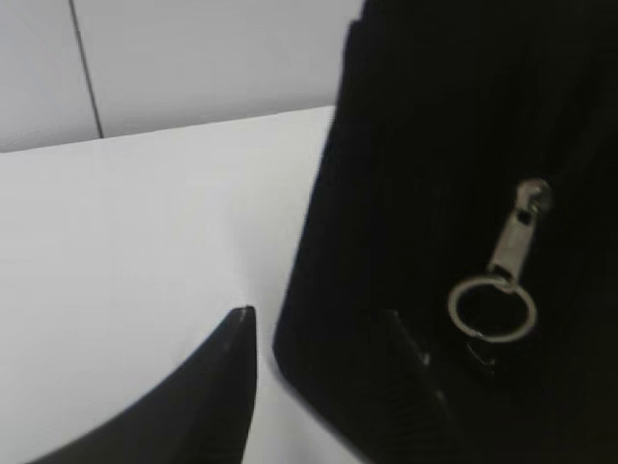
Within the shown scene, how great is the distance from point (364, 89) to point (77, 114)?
0.341 meters

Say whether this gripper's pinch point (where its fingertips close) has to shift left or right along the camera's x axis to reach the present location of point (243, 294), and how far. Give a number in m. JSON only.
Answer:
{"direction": "left", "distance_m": 0.040}

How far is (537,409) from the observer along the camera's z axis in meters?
0.148

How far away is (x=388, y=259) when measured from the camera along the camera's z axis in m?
0.161

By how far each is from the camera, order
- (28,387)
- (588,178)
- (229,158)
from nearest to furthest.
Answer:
(588,178) < (28,387) < (229,158)

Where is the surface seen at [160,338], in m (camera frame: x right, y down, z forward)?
(-0.076, 0.063, 0.245)

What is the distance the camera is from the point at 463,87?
4.99 inches

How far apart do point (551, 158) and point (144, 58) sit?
361 mm

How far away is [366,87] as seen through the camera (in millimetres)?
143

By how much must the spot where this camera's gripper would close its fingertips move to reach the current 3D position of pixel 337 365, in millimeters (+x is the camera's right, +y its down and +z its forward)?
(9, 26, 77)

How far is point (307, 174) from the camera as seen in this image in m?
0.374

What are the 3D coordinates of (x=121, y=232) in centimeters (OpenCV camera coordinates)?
(-12.3, 1.1, 31.3)

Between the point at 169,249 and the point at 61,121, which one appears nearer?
the point at 169,249

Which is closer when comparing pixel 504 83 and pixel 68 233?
pixel 504 83

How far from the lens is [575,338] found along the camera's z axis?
13.3 centimetres

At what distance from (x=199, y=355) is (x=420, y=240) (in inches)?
3.30

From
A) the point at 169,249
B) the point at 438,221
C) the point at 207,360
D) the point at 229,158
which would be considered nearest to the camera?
the point at 207,360

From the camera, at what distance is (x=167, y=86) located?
1.381 feet

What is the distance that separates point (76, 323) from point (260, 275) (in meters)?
0.100

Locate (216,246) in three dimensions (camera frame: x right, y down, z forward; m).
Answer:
(-0.059, 0.019, 0.303)

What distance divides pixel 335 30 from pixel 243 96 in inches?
4.13

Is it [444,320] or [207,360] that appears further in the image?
[444,320]

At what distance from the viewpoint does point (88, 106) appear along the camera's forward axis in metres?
0.406

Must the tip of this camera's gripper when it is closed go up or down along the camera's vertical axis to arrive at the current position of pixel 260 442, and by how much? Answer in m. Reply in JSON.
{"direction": "down", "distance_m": 0.060}

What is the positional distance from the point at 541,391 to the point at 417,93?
0.318ft

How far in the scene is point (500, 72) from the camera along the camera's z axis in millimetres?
121

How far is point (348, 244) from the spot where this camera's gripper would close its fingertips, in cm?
5.8
